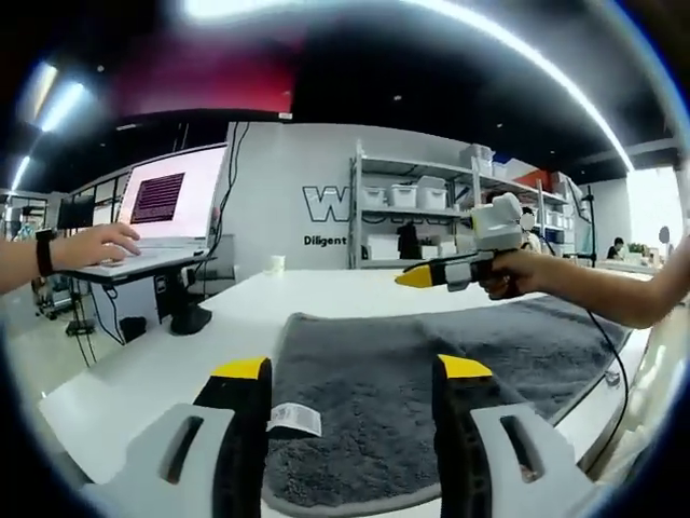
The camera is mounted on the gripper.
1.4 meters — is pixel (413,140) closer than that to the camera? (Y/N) N
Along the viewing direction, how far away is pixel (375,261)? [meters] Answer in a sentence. From the viewpoint of this photo, pixel (375,261) is 2.66 meters away.
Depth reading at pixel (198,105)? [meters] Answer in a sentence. Seen from the camera, pixel (198,105) lies at a depth of 0.33 meters.
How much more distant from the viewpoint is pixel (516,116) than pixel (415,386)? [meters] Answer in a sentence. The depth of pixel (516,116) exceeds that of pixel (415,386) by 2.19 meters.
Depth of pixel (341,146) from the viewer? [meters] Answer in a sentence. Looking through the camera, pixel (341,146) is about 3.21 meters away.
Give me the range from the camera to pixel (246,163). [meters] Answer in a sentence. Pixel (246,163) sits 2.84 meters from the camera.
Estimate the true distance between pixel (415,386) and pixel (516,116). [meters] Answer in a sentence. The actual distance between pixel (415,386) and pixel (516,116) is close to 4.21 meters.
